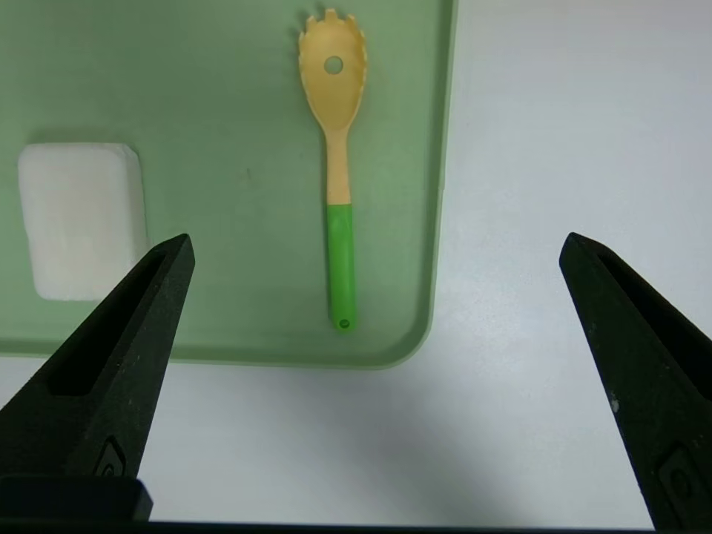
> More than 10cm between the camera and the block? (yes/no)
Yes
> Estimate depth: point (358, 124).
27.7cm
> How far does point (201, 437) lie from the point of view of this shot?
31.2cm
